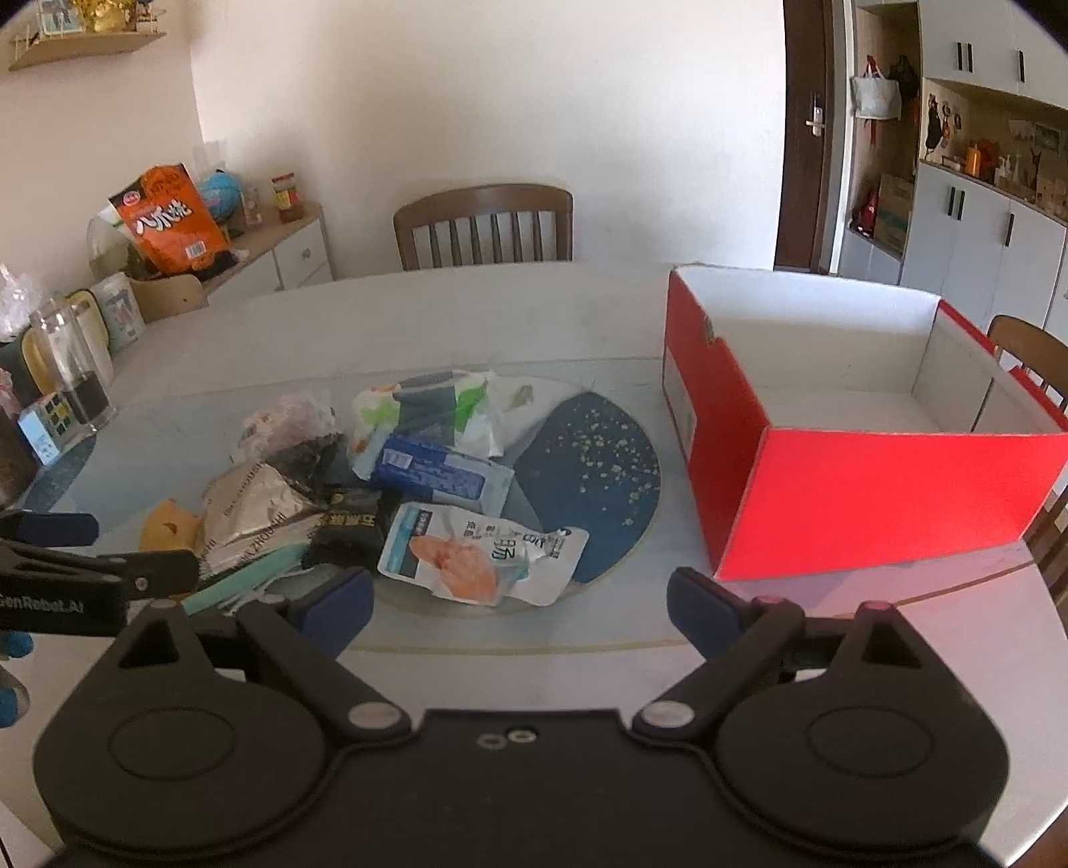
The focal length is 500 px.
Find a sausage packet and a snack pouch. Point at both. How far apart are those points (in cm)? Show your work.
Sausage packet: at (472, 559), depth ≈ 26.8 cm
Snack pouch: at (165, 212), depth ≈ 63.9 cm
Difference in the image plane ≈ 78.8 cm
Depth difference = 63.9 - 26.8 = 37.1 cm
Straight-line distance = √(difference in the image plane² + depth difference²) = √(78.8² + 37.1²) = 87.1 cm
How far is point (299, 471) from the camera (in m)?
0.318
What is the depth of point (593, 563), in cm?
27.9
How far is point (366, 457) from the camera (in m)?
0.325
